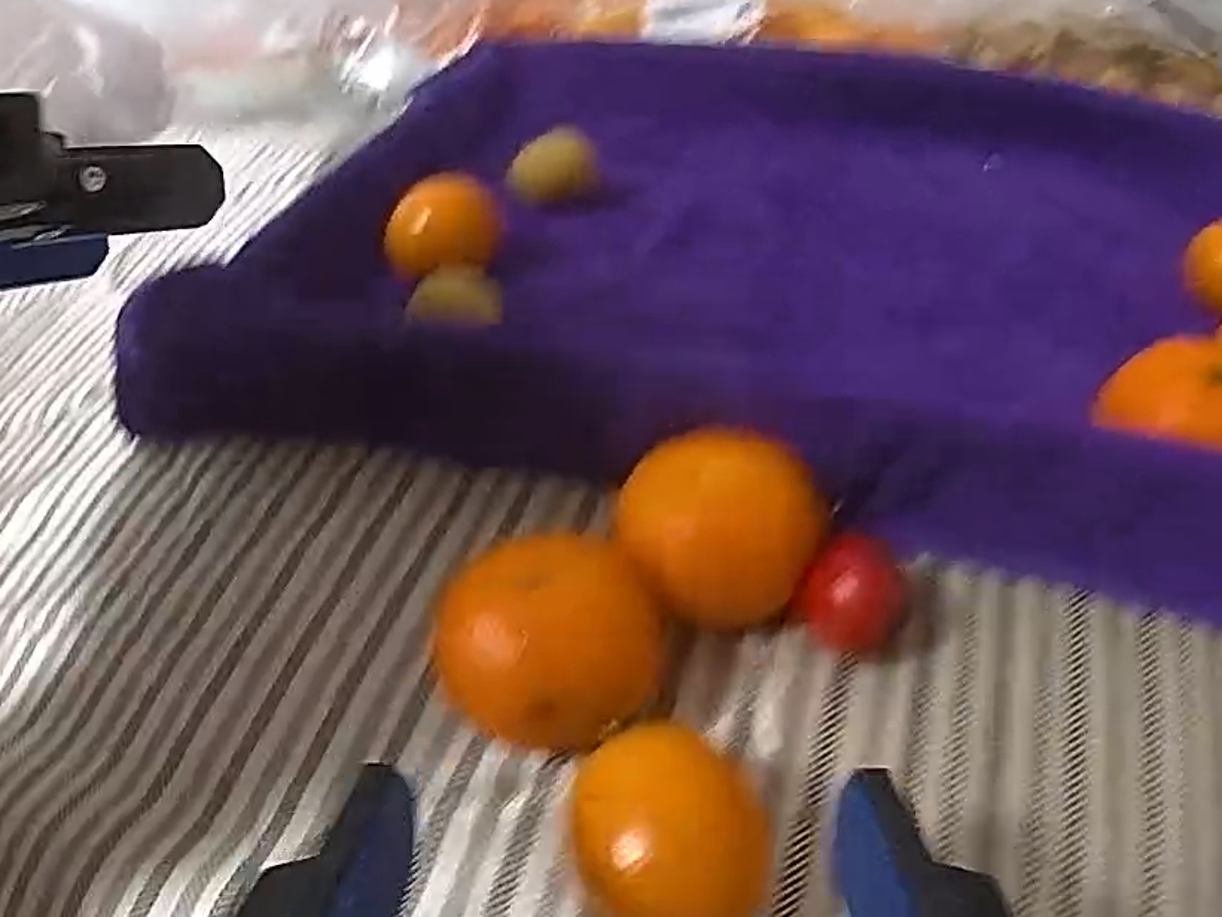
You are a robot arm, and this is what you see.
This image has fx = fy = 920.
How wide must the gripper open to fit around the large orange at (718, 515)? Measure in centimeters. 3.7
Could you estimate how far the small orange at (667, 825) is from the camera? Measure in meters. 0.128
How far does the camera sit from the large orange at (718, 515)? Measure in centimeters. 16.6
